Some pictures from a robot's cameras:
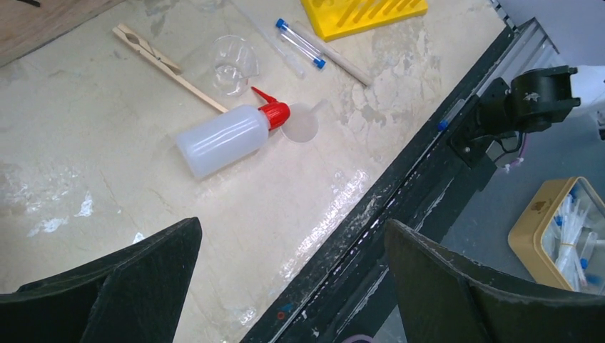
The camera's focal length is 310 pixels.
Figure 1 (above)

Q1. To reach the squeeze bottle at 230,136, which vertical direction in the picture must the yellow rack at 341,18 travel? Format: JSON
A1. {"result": "down"}

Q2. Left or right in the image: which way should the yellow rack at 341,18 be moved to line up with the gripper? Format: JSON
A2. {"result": "left"}

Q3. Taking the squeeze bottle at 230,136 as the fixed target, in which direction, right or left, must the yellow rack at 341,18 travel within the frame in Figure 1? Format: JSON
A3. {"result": "left"}

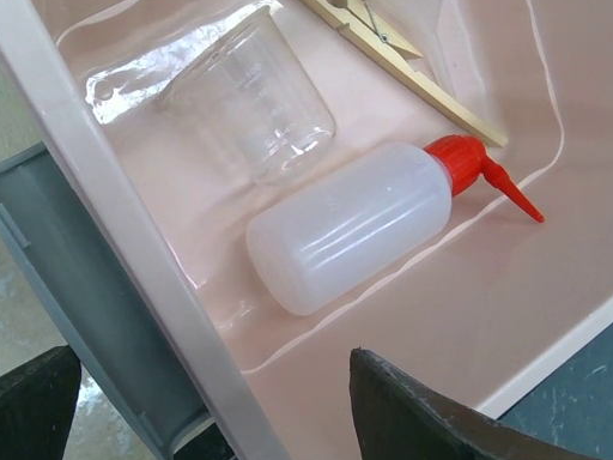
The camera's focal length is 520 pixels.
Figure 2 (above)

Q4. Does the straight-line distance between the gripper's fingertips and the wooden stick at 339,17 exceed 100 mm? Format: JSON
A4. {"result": true}

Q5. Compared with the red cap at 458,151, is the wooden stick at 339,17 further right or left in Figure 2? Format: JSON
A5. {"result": "left"}

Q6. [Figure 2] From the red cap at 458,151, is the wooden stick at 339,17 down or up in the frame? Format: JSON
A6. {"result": "up"}

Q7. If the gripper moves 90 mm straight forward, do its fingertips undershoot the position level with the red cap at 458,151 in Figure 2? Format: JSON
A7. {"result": true}

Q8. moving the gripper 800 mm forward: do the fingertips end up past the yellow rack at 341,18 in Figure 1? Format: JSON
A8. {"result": true}

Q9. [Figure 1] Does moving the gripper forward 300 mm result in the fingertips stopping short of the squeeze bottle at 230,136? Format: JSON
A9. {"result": false}

